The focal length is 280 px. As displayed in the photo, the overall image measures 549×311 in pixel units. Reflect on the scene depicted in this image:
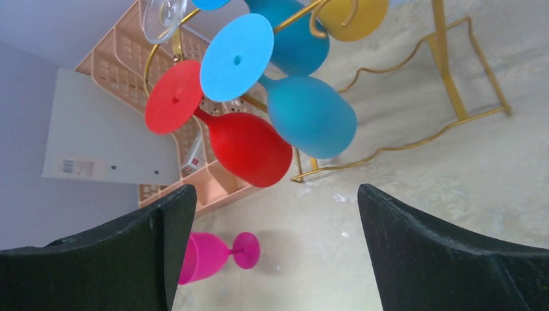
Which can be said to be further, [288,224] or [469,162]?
[288,224]

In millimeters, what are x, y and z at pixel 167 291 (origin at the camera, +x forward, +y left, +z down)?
(111, 45, 52)

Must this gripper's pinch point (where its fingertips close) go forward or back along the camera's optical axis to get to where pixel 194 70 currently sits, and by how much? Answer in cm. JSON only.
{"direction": "forward", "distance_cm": 10.1}

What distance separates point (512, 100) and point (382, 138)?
18.3 cm

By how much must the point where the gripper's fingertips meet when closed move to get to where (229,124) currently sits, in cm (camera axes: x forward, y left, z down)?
(15.2, 5.2, -5.4)

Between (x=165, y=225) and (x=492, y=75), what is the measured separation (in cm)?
49.0

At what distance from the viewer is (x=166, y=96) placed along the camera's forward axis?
0.259 m

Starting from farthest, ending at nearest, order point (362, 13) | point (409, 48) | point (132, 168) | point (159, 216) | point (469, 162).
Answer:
1. point (132, 168)
2. point (409, 48)
3. point (469, 162)
4. point (362, 13)
5. point (159, 216)

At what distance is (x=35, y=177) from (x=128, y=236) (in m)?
0.775

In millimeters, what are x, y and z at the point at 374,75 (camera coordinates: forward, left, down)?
(512, -173, -155)

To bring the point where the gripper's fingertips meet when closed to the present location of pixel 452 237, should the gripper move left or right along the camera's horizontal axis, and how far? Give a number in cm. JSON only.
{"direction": "right", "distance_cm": 4.9}

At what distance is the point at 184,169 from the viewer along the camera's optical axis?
620 mm

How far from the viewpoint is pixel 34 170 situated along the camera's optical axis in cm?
65.2

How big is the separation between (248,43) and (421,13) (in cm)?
42.0

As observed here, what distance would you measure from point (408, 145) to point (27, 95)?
2.773ft

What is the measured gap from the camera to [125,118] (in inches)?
24.23

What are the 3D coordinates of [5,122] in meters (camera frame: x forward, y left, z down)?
(0.623, 0.614, -0.085)

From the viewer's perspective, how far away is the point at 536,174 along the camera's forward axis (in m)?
0.363

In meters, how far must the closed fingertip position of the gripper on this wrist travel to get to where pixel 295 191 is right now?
0.409

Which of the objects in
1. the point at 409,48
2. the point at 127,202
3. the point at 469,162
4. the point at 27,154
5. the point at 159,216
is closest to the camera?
the point at 159,216

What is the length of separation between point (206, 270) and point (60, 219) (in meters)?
0.477

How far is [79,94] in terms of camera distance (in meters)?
0.567

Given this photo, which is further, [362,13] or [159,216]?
[362,13]

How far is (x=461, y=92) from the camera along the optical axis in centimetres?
42.9

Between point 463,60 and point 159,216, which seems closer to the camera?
point 159,216

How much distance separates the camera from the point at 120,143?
0.587m

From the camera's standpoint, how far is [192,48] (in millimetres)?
569
